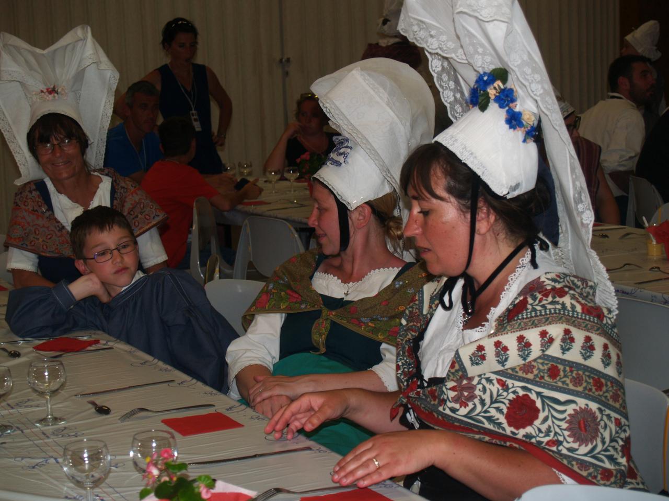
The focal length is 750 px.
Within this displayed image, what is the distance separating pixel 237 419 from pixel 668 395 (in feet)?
3.34

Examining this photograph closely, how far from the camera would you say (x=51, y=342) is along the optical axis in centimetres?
255

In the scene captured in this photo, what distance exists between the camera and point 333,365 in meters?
2.47

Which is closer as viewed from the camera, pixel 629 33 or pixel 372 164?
pixel 372 164

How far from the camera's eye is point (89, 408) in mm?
1959

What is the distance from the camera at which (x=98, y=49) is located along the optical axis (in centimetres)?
357

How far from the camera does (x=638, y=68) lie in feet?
19.8

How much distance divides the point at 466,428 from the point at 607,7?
8595 millimetres

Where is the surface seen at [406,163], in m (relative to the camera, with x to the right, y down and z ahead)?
(0.18, -0.22, 1.90)

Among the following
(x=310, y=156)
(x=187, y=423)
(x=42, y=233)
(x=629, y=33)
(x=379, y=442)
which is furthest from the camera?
(x=629, y=33)

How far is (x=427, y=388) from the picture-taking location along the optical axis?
1.85 metres

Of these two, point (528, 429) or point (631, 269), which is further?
point (631, 269)

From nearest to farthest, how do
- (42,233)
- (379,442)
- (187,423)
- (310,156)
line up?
1. (379,442)
2. (187,423)
3. (42,233)
4. (310,156)

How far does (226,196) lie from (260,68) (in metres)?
3.22

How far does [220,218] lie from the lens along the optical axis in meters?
5.58

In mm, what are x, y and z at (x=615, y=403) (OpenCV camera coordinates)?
(575, 312, 1537)

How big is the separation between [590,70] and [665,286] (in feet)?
23.1

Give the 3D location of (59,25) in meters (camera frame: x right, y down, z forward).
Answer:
(-2.61, -2.13, 7.13)

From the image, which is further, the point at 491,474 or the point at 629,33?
the point at 629,33

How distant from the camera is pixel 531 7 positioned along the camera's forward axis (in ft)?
28.9

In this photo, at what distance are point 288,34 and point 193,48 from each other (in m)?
1.77

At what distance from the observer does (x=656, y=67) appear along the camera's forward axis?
8328 mm

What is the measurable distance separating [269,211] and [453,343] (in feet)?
10.5
